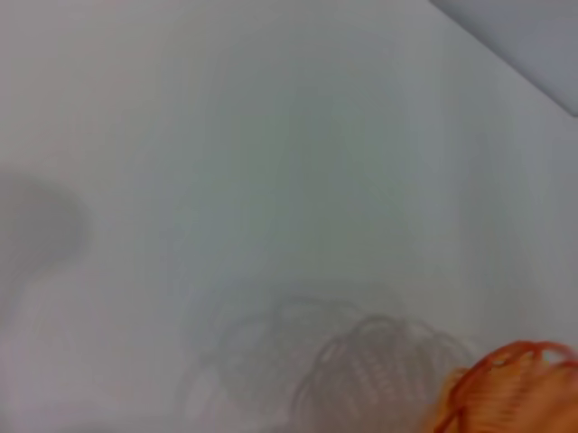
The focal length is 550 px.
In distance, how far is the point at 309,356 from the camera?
0.753 ft

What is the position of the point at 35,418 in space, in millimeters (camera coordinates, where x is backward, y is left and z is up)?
(-158, 70, -57)

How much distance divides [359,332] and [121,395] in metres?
0.116

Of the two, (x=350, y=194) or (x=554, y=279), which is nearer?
(x=350, y=194)

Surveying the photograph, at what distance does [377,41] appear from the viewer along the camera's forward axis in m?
0.334

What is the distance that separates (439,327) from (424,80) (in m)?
0.161

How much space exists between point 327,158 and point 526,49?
28.4cm

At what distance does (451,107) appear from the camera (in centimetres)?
36.9

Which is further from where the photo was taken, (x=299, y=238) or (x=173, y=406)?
(x=299, y=238)

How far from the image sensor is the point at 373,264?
273 mm

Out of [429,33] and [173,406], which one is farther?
[429,33]

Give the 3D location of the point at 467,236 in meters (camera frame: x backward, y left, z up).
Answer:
(-0.337, -0.112, -0.011)

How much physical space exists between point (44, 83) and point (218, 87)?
0.074 metres

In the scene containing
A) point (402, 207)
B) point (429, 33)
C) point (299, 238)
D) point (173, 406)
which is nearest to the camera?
point (173, 406)

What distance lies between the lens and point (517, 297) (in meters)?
0.354

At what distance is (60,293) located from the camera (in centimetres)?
17.3

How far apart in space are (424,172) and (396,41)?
0.088 metres

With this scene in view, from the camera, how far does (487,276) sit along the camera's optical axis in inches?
13.29

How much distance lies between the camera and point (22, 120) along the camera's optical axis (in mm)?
181

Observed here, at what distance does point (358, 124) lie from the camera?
29.9 cm

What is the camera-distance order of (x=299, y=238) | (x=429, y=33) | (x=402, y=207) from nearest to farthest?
(x=299, y=238), (x=402, y=207), (x=429, y=33)

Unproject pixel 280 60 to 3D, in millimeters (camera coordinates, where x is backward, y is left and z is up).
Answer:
(-272, 1, 78)

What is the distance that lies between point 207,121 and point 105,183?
56 millimetres
